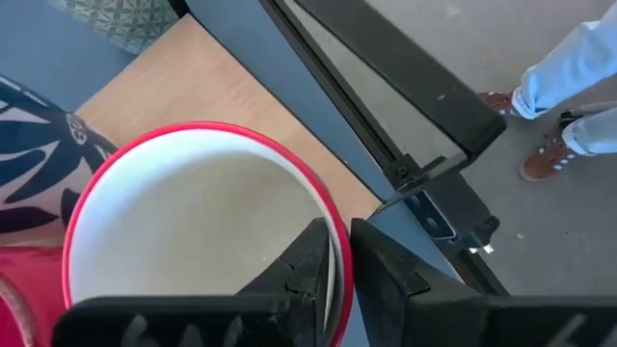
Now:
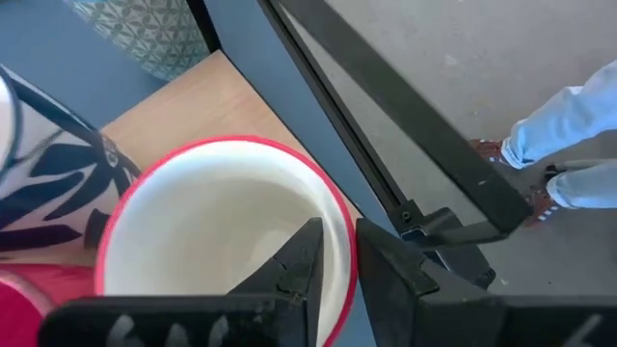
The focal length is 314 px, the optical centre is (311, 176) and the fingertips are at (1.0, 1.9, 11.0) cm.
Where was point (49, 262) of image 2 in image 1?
[23, 245]
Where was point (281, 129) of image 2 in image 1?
[260, 91]
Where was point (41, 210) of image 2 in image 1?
[1, 192]
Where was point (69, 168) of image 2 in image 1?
[26, 146]
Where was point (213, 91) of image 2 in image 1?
[185, 58]
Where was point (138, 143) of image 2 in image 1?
[113, 120]
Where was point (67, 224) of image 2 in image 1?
[37, 205]
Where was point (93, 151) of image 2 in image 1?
[53, 128]
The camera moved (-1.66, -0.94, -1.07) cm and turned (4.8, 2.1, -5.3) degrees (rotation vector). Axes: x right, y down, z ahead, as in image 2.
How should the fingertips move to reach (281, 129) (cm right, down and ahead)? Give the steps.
In image 1: (260, 91)
Lens distortion: small
With the camera's turn undone = (260, 91) rotated by (-4.8, -2.1, 5.3) degrees = (256, 113)
Parallax in x = 256 - 281 = -25 px
Pixels from centre = 256 - 311 = -55 px
Depth = (focal length · move right - pixels from centre · move ahead) / parallax = (314 · (-1.66) - (-55) · (-1.07)) / (-25) = (-521.24 - 58.85) / (-25) = -580.09 / (-25) = 23.2 cm
Right of the camera = (x - centre x) · depth / focal length = (281 - 311) · 23.2 / 314 = -2.2 cm
Down from the camera = (y - centre y) · depth / focal length = (129 - 176) · 23.2 / 314 = -3.5 cm
From the fingertips = (right, down, depth) - fingertips = (-2.2, -3.5, 23.2) - (1.0, 1.9, 11.0) = (-3.2, -5.4, 12.2) cm
Between the fingers? no
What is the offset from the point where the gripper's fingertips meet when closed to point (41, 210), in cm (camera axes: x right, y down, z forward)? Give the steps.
In image 1: (1, 192)
Lens distortion: small
With the camera's turn undone = (1, 192) rotated by (-4.8, -2.1, 5.3) degrees = (-25, 189)
Parallax in x = -25 - 41 = -66 px
Pixels from centre = -25 - 311 = -336 px
Depth = (focal length · move right - pixels from centre · move ahead) / parallax = (314 · (-1.66) - (-336) · (-1.07)) / (-66) = (-521.24 - 359.52) / (-66) = -880.76 / (-66) = 13.3 cm
Right of the camera ≈ -11.6 cm
Down from the camera ≈ 1.5 cm
From the fingertips = (right, down, depth) - fingertips = (-11.6, 1.5, 13.3) - (1.0, 1.9, 11.0) = (-12.6, -0.4, 2.3) cm
Between the fingers? no
